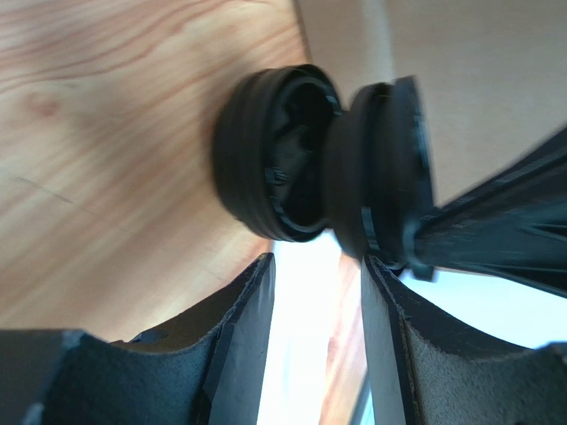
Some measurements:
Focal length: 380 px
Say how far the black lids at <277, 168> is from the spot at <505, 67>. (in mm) 168
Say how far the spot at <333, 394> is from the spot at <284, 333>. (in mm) 134
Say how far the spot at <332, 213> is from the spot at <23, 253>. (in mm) 103
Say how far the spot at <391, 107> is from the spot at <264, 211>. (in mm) 71
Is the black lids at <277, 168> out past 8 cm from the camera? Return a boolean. True
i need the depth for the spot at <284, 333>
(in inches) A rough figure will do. 10
